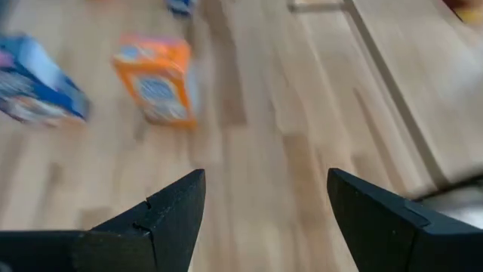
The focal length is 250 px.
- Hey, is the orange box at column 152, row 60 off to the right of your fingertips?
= No.
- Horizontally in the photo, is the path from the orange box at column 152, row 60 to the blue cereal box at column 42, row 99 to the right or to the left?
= left
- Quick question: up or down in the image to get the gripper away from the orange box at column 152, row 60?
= down
